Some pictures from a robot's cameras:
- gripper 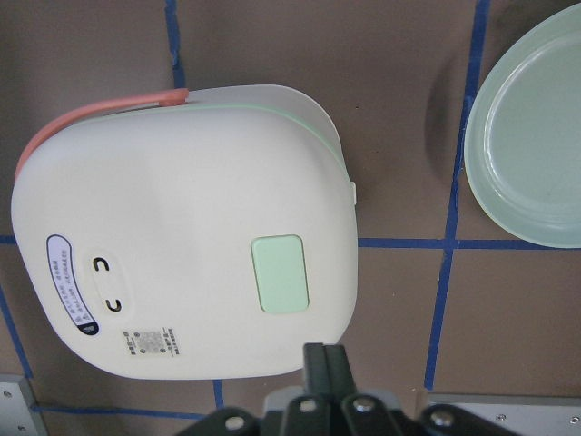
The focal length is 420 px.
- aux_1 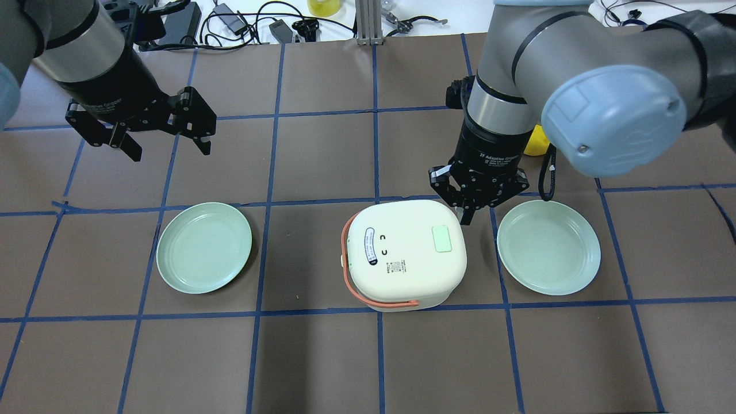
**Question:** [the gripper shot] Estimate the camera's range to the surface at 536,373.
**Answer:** 45.2cm

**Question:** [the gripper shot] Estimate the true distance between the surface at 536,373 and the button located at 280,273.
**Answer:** 38.8cm

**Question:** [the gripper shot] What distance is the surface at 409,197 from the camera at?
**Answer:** 38.4cm

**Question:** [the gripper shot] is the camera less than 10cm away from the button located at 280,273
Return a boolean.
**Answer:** false

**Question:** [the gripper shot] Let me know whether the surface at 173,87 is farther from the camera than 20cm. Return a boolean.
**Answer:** true

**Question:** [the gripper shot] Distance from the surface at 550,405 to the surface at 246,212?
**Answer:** 45.2cm

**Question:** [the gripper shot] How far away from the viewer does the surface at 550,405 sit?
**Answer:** 45.9cm

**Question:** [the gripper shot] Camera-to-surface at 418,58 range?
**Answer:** 33.6cm

